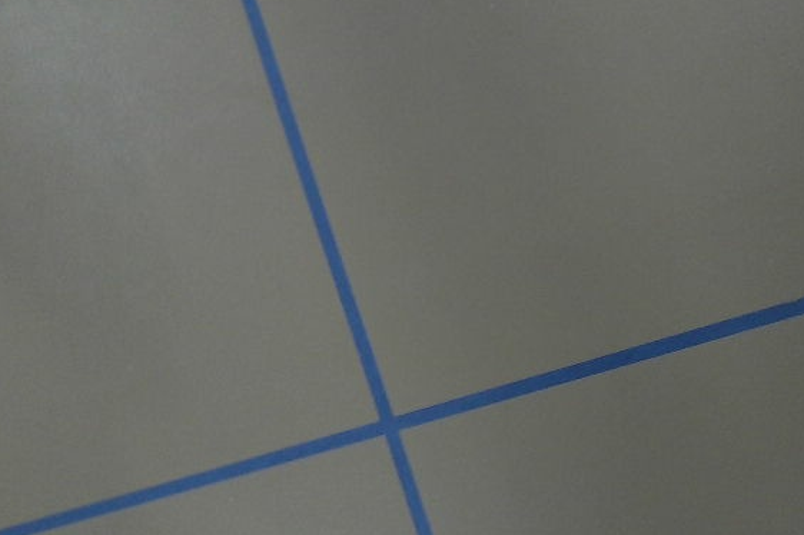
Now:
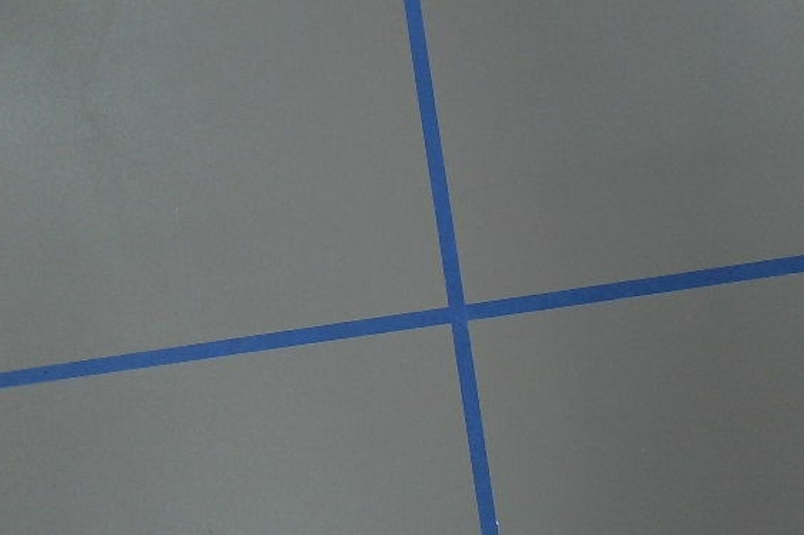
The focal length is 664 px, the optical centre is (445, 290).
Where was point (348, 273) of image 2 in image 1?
[287, 403]
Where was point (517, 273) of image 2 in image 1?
[434, 382]
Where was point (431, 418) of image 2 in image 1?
[382, 522]
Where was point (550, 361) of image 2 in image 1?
[478, 458]
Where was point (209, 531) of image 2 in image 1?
out of view
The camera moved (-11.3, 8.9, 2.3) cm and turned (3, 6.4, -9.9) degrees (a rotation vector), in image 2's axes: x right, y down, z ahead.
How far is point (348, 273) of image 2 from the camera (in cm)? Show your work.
In image 1: (287, 403)
Lens distortion: small
With the camera's turn undone = (287, 403) rotated by (-3, -6.4, 9.9) degrees = (183, 407)
Disparity in x = 183 - 348 = -165 px
Pixels from centre = 183 - 445 = -262 px
Depth = (focal length × move right - pixels from centre × move ahead) / disparity = (664 × (-11.3) - (-262) × 2.3) / (-165) = (-7503.2 - (-602.6)) / (-165) = -6900.6 / (-165) = 41.8 cm
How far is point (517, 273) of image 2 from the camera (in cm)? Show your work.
In image 1: (434, 382)
Lens distortion: small
With the camera's turn undone = (434, 382) rotated by (-3, -6.4, 9.9) degrees = (340, 409)
Disparity in x = 340 - 517 = -177 px
Pixels from centre = 340 - 445 = -105 px
Depth = (focal length × move right - pixels from centre × move ahead) / disparity = (664 × (-11.3) - (-105) × 2.3) / (-177) = (-7503.2 - (-241.5)) / (-177) = -7261.7 / (-177) = 41.0 cm
